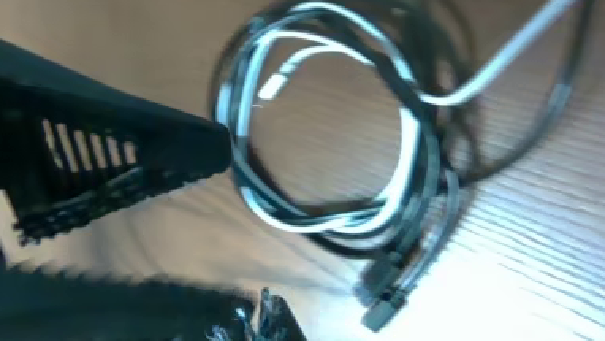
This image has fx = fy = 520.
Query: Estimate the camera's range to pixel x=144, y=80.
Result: Around 37.4 centimeters.
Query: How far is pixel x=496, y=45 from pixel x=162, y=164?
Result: Around 16.3 centimeters.
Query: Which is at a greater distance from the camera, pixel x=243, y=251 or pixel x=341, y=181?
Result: Pixel x=243, y=251.
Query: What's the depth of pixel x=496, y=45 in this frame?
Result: Around 23.6 centimeters.
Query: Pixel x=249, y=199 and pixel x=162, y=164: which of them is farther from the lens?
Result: Pixel x=249, y=199.
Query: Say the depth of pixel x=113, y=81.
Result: Around 39.7 centimeters.
